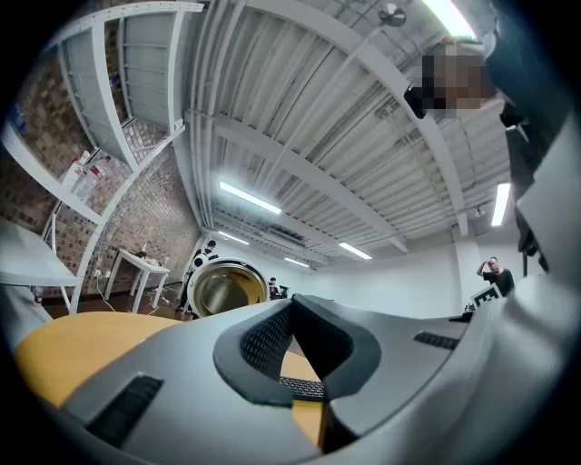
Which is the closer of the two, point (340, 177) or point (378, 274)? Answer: point (340, 177)
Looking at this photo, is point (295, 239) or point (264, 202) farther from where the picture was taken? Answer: point (295, 239)
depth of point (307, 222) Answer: roughly 3.54 metres
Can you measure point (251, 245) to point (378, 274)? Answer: roughly 4.26 metres
